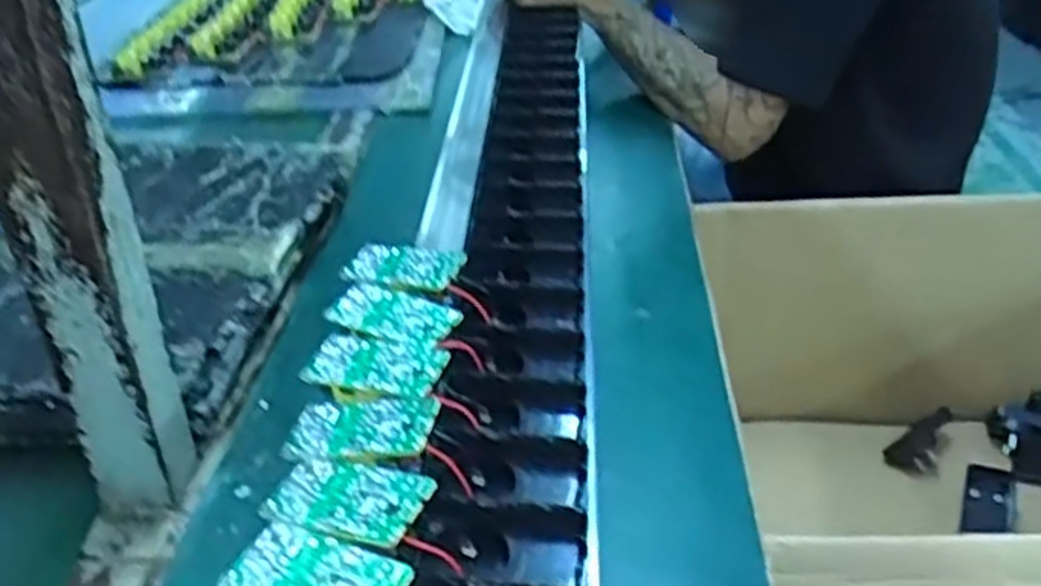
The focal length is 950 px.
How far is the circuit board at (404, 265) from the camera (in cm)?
53.4
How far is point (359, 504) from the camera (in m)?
0.376
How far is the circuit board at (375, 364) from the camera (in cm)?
45.6
